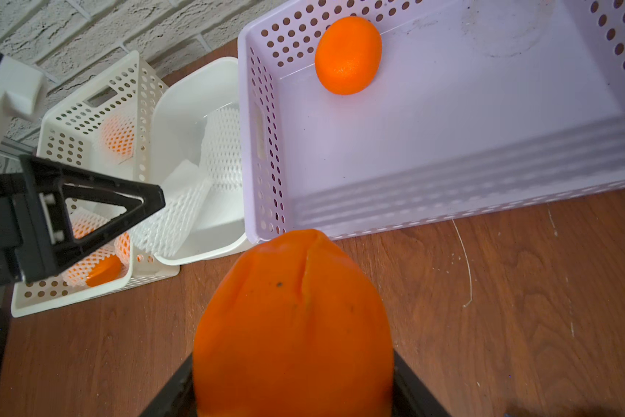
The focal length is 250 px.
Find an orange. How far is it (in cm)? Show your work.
Pixel: (348, 51)
Edge pixels: (318, 45), (378, 65)
Size in the image = √((378 - 318)² + (65 - 45)²) = 63 px
True size ≈ 7.2 cm
Distance from the camera = focal length · true size / size in the image = 250 · 7.2 / 63 = 28.6 cm
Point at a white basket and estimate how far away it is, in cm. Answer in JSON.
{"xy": [73, 119], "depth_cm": 46.7}
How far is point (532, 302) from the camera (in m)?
0.206
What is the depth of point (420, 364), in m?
0.225
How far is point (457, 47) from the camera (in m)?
0.273
